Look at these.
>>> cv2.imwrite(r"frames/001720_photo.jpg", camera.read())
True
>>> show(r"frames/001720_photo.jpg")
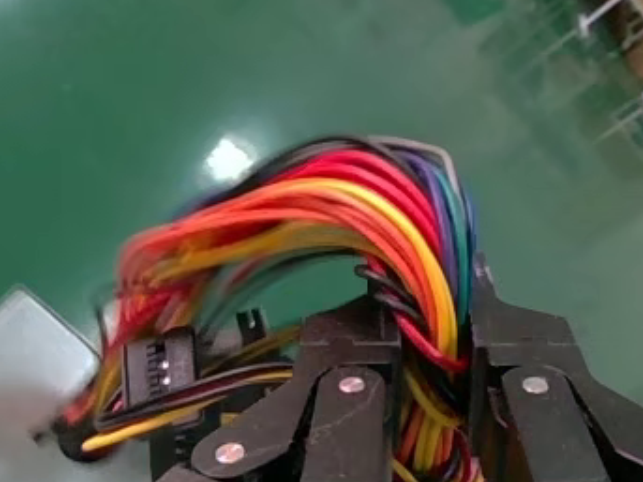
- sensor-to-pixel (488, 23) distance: 446 cm
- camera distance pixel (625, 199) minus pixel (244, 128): 243 cm
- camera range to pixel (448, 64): 367 cm
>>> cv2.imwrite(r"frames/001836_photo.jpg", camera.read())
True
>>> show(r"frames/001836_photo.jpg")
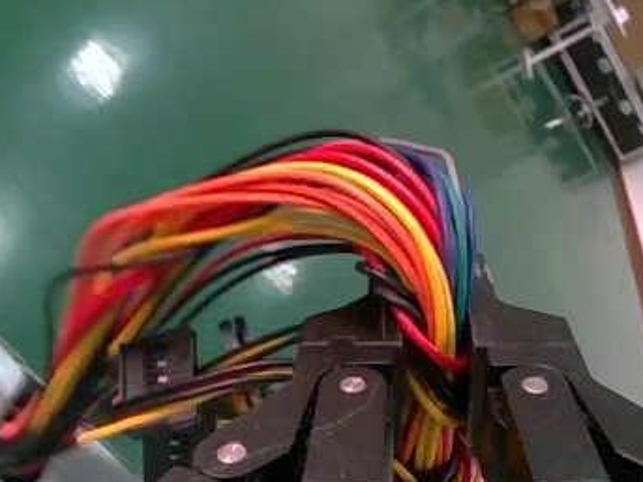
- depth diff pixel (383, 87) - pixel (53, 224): 198 cm
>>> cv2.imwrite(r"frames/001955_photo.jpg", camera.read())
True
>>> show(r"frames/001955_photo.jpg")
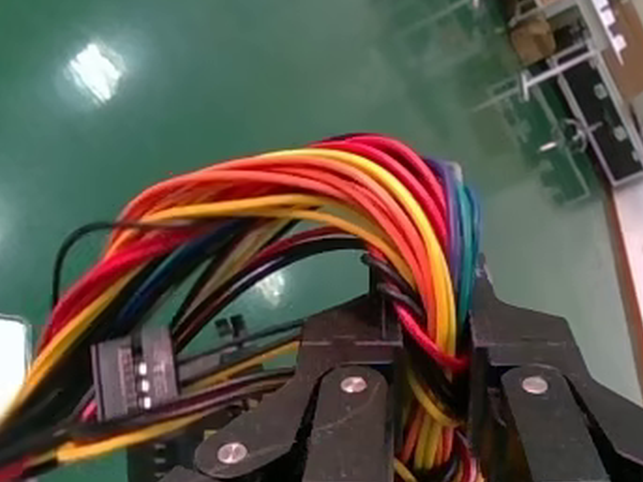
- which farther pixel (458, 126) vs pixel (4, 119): pixel (458, 126)
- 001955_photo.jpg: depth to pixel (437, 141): 418 cm
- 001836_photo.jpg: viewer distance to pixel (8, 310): 146 cm
